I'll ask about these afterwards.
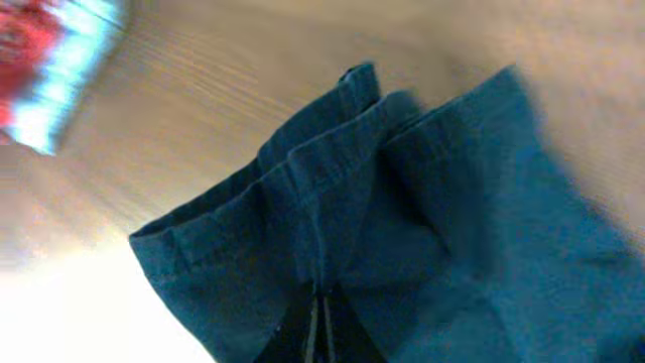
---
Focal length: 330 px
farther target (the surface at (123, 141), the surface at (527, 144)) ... The surface at (123, 141).
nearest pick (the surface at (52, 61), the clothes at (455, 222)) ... The clothes at (455, 222).
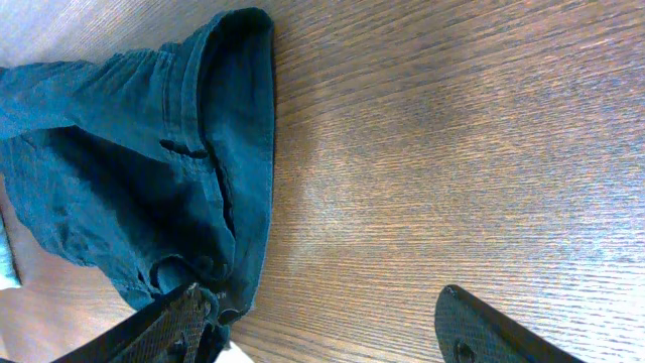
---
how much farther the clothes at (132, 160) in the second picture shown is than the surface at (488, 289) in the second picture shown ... 12.8 cm.
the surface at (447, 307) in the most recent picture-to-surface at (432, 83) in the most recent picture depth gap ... 6.4 cm.
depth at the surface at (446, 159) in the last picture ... 15.5 cm.
